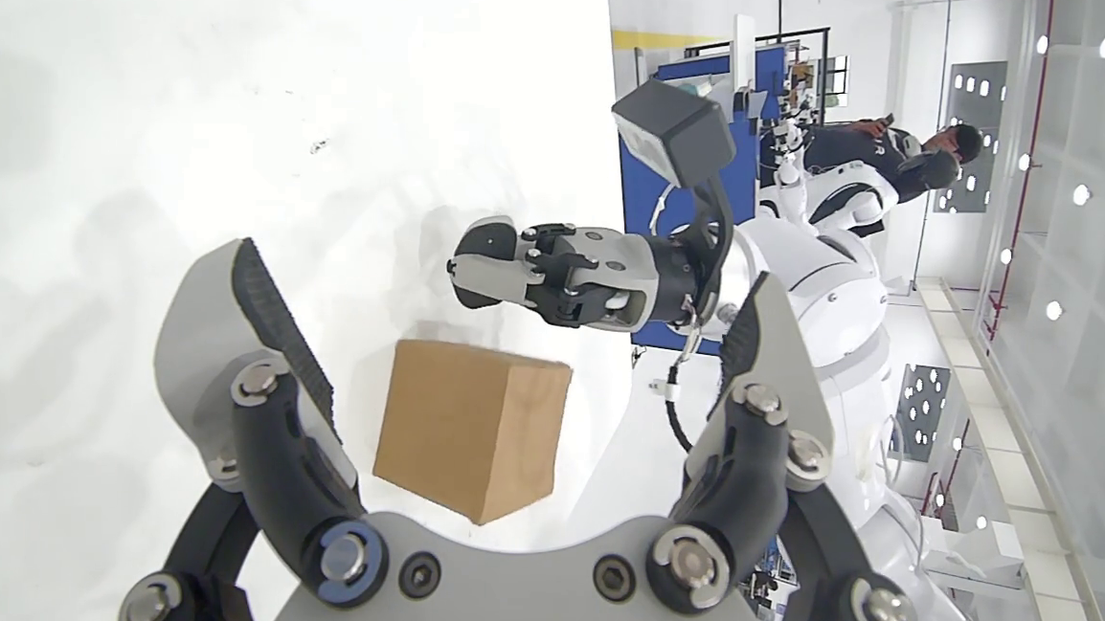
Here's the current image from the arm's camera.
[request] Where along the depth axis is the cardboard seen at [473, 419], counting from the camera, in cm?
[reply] The range from the camera to the cardboard seen at [473, 419] is 24.5 cm.
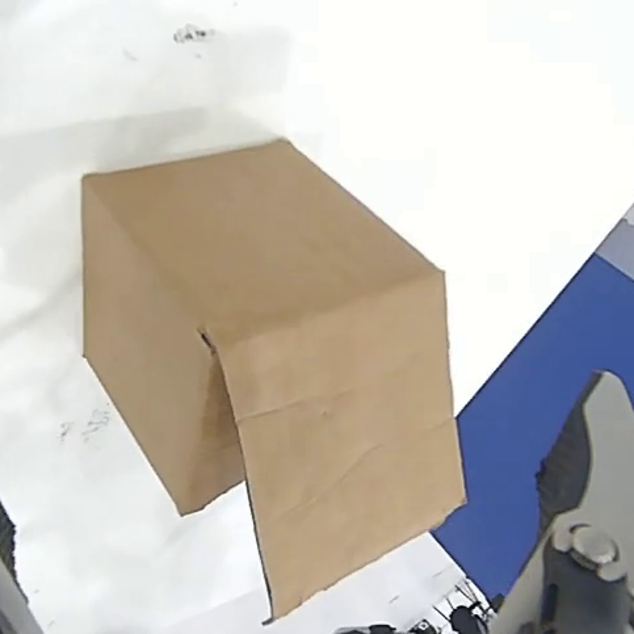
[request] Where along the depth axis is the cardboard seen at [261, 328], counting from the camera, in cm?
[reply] The range from the camera to the cardboard seen at [261, 328] is 15.8 cm.
